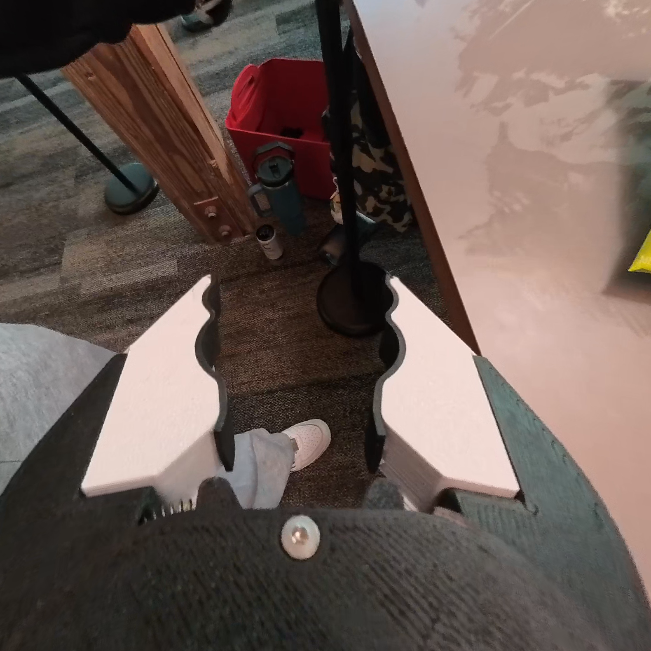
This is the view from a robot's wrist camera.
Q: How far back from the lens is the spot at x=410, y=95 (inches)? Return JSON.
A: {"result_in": 11.0}
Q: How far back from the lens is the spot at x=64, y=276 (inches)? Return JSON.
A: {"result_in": 46.7}
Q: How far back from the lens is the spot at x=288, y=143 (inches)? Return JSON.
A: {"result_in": 34.7}
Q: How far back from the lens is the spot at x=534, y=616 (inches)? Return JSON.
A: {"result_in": 1.9}
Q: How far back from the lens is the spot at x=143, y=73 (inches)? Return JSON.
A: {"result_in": 23.0}
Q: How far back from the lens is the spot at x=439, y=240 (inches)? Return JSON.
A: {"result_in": 9.4}
